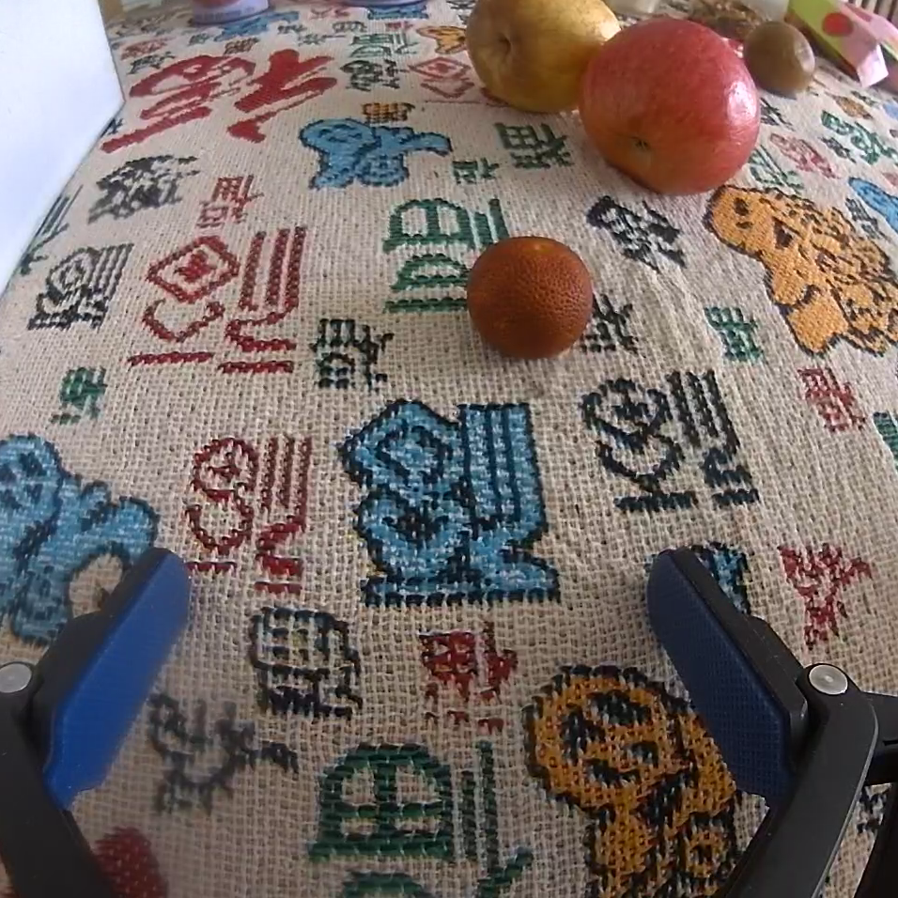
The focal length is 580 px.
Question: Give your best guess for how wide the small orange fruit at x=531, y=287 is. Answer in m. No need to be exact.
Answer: 0.03 m

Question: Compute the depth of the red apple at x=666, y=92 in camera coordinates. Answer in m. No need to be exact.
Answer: 0.16 m

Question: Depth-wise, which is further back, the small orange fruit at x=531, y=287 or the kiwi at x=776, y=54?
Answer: the kiwi

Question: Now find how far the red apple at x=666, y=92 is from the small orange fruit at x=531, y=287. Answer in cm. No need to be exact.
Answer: 10 cm

